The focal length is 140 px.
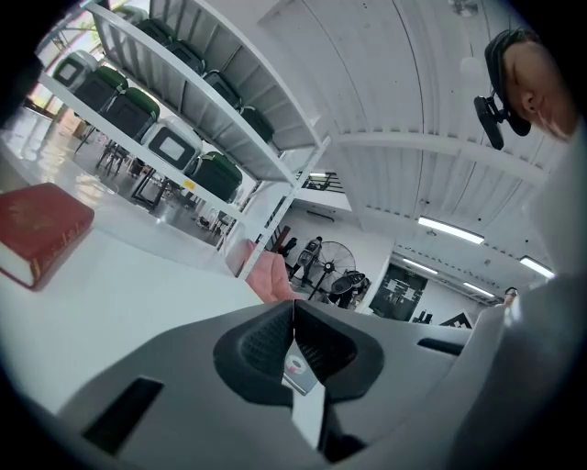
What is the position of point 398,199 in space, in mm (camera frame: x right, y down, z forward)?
(2300, -730, 2615)

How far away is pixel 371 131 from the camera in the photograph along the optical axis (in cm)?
165.1

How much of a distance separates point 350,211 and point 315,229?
1932mm

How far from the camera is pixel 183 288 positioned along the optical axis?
305mm

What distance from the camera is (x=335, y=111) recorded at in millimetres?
1654

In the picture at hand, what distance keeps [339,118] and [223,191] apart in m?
2.097

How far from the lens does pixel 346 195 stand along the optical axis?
320.1 cm

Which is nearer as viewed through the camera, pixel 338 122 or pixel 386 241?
pixel 338 122

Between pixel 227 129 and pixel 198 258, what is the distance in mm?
959

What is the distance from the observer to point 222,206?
0.728 m

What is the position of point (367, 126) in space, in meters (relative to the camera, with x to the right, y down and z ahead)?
(1.069, -1.567, 1.607)

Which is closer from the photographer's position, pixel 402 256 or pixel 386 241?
pixel 386 241

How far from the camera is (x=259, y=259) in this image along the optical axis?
5.148 feet

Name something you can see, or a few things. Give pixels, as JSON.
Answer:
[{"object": "red book", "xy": [37, 230]}]

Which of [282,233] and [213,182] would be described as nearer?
[213,182]

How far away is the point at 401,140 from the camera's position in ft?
4.381

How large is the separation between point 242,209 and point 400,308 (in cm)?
711.8

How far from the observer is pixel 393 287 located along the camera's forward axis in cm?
523.5
